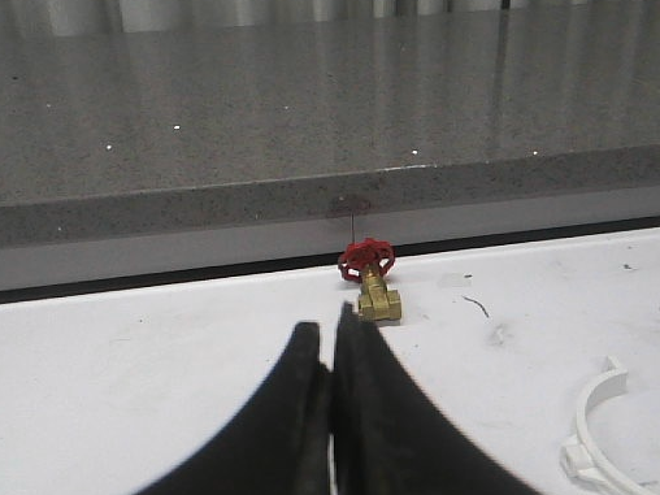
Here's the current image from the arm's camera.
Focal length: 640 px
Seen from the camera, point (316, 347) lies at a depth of 117 millimeters.
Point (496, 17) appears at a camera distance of 1087 millimeters.
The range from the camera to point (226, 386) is 480 millimeters.
